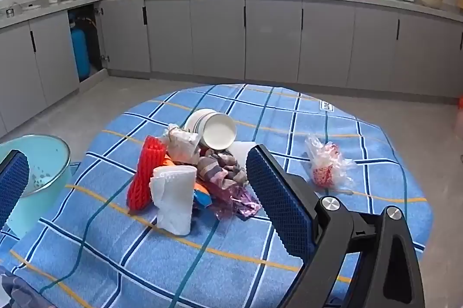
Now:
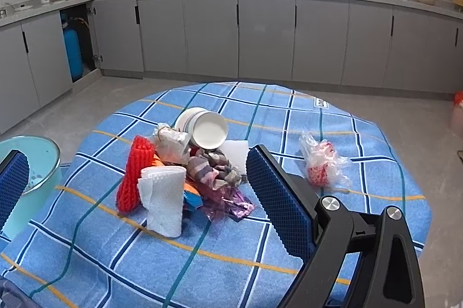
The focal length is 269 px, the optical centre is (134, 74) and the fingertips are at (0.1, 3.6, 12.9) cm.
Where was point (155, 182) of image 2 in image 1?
[166, 181]
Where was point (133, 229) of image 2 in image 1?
[144, 227]
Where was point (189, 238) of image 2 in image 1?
[198, 236]
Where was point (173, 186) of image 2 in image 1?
[184, 186]
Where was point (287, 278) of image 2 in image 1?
[291, 276]
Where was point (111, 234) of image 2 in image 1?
[121, 231]
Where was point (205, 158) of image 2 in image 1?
[214, 159]
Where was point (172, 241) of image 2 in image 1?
[181, 239]
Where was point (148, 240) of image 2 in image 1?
[158, 238]
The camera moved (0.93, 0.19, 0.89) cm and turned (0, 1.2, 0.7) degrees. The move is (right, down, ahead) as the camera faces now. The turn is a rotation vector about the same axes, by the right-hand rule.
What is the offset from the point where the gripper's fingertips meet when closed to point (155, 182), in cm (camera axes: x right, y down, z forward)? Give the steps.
Match in image 1: (166, 181)
Lens distortion: small
Corrected for the turn = (166, 181) rotated by (0, -1.2, -0.7) degrees = (162, 180)
Shift in x = 162 - 155 = 7 px, too small to triangulate
Depth by eye: about 26.8 cm
Right of the camera: about 2.2 cm
Down from the camera: about 11.5 cm
Offset = (right, down, depth) - fingertips = (2.2, 11.5, 26.8) - (0.1, 3.6, 12.9) = (2.1, 7.9, 13.9) cm
Is that point where the fingertips would close? no
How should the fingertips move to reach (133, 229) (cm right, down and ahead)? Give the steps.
Match in image 1: (144, 227)
Lens distortion: too large to triangulate
Depth by eye: about 30.5 cm
Right of the camera: about -0.1 cm
Down from the camera: about 20.1 cm
Offset = (right, down, depth) - fingertips = (-0.1, 20.1, 30.5) - (0.1, 3.6, 12.9) = (-0.2, 16.5, 17.6) cm
Is that point where the fingertips would close? no
